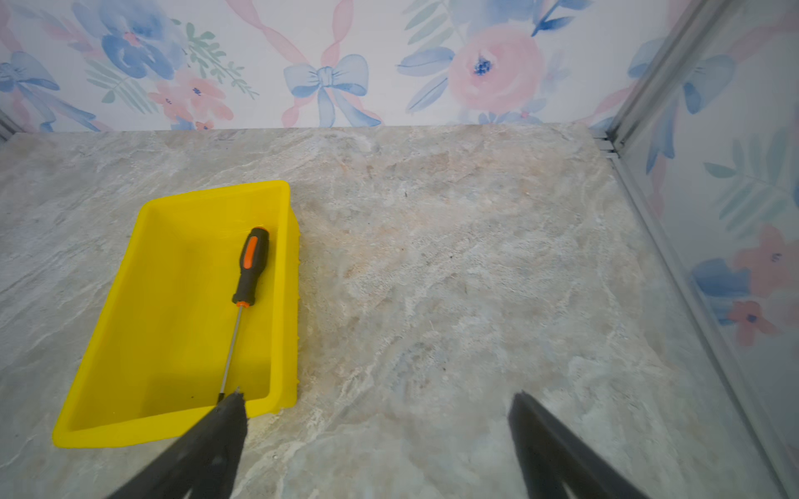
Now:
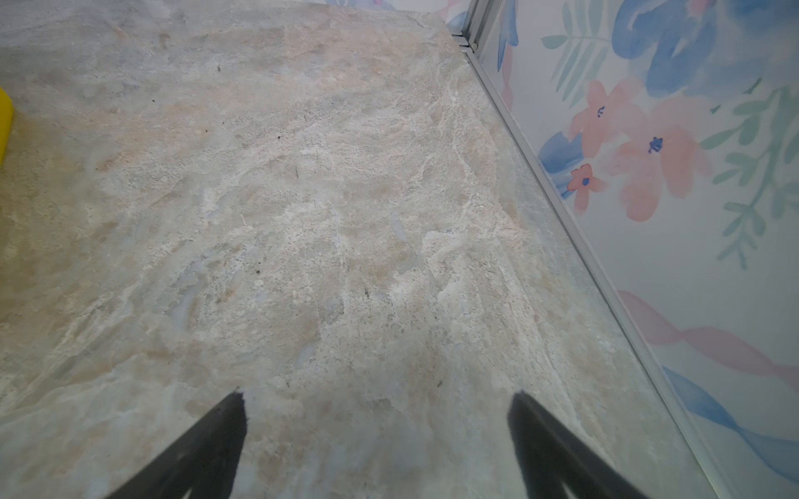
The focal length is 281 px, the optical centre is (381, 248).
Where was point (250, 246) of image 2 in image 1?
[437, 347]
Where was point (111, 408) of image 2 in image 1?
[369, 446]
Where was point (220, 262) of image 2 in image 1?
[419, 357]
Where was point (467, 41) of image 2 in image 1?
[612, 144]
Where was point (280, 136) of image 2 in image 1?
[452, 256]
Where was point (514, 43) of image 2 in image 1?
[670, 155]
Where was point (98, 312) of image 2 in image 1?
[356, 380]
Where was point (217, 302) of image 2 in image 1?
[420, 387]
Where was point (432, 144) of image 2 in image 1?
[576, 268]
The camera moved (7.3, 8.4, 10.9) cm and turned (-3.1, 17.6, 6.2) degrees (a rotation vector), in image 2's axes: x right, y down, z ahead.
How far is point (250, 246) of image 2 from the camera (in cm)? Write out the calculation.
In image 1: (437, 347)
Lens distortion: small
Corrected for the turn = (437, 347) rotated by (3.1, -17.6, -6.2) degrees = (359, 327)
Parallax in x = 359 - 250 = 109 px
Pixels from centre = 359 - 381 = -22 px
Depth = (focal length × move right - pixels from centre × move ahead) / parallax = (281 × 7.3 - (-22) × 10.9) / 109 = (2051.3 - (-239.8)) / 109 = 2291.1 / 109 = 21.0 cm
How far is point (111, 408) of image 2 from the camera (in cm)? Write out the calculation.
In image 1: (369, 446)
Lens distortion: small, but non-square pixels can throw off triangulation
Estimated depth ≈ 15.2 cm
